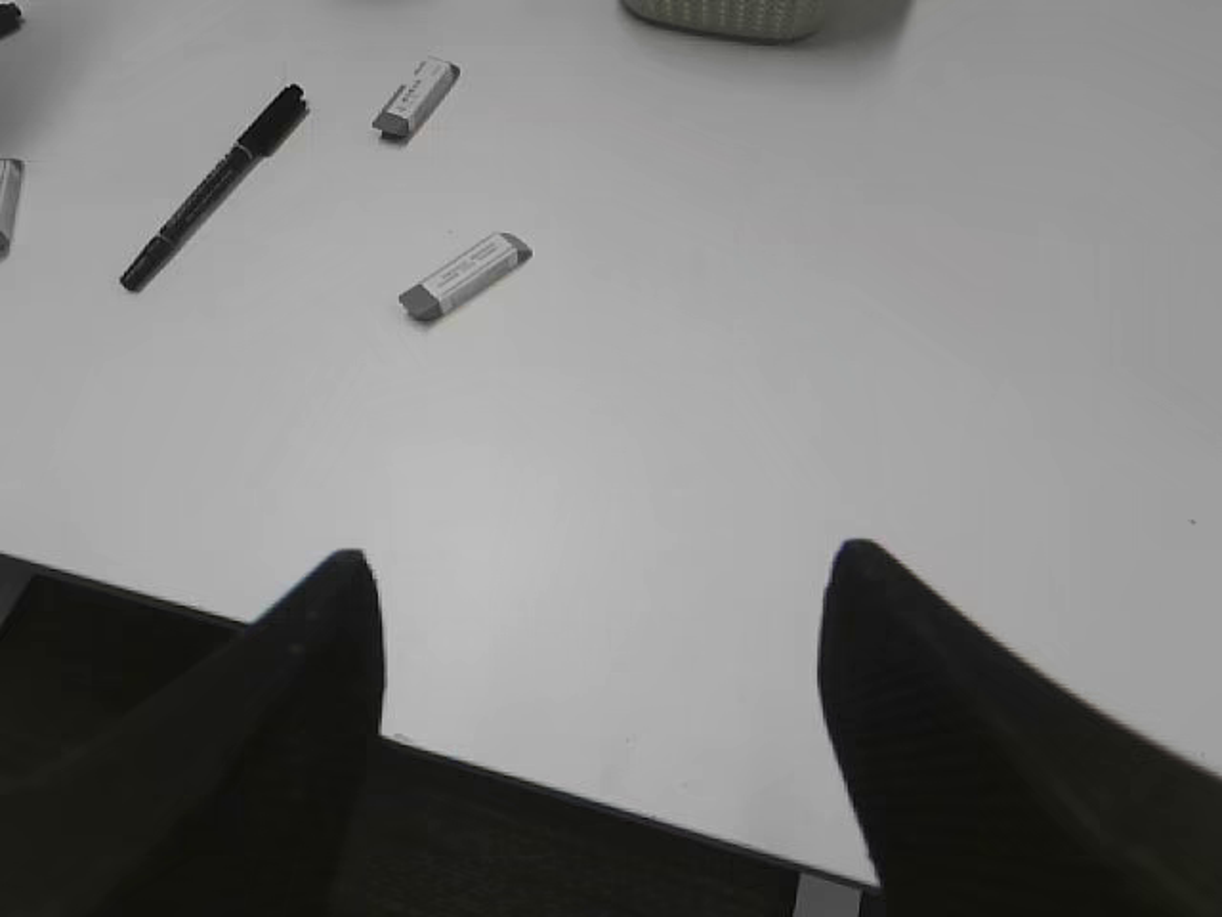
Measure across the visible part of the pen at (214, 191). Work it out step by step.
True size ≈ 13.4 cm
Edges: (129, 289), (302, 92)
Size in the image = √((302 - 129)² + (289 - 92)²) = 262 px
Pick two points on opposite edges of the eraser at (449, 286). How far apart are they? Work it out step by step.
True size ≈ 6.2 cm
Edges: (409, 314), (520, 240)
Size in the image = √((520 - 409)² + (314 - 240)²) = 133 px
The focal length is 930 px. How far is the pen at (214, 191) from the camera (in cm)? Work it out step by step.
Distance from the camera = focal length · true size / size in the image = 930 · 13.4 / 262 = 47.6 cm
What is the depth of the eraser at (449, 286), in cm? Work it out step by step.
Distance from the camera = focal length · true size / size in the image = 930 · 6.2 / 133 = 43.4 cm
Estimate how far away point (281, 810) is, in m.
0.088
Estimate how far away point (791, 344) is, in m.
0.405
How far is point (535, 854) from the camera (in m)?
0.986
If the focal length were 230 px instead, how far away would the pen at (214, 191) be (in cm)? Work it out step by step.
Distance from the camera = focal length · true size / size in the image = 230 · 13.4 / 262 = 11.8 cm
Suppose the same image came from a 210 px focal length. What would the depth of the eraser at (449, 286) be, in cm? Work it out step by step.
Distance from the camera = focal length · true size / size in the image = 210 · 6.2 / 133 = 9.8 cm
